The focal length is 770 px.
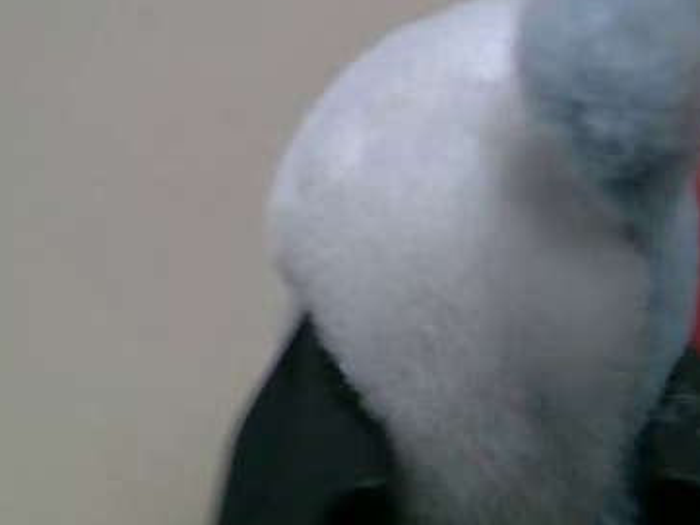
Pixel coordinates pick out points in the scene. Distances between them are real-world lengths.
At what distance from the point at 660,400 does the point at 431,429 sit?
2.0 centimetres

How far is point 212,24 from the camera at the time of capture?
29.4 centimetres

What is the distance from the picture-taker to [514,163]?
62 millimetres

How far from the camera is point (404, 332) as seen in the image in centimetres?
6.4

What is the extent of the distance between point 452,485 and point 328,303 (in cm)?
1.8

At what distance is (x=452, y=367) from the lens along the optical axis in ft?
0.207

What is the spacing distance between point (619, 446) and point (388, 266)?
0.024 m

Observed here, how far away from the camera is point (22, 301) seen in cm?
25.6

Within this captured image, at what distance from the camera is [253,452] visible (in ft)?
0.210

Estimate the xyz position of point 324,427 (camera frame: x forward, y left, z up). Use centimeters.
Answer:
(6.5, 0.2, -1.4)

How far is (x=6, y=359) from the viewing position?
0.243 meters

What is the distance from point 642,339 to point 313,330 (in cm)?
3.0

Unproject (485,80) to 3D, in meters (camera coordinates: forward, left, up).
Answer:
(0.065, -0.012, 0.016)

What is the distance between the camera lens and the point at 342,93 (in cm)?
7.6

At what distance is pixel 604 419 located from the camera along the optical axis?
0.063 m

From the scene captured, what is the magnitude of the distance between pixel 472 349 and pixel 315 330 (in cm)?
1.7

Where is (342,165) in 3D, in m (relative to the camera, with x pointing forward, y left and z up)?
(0.069, 0.001, 0.009)
